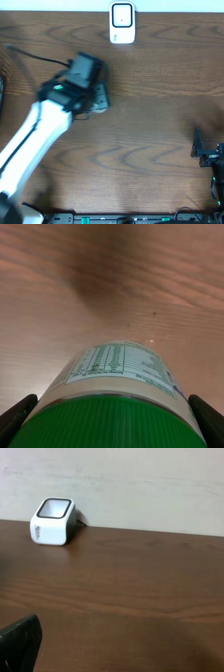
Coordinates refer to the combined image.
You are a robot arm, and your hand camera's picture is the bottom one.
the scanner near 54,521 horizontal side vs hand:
Left
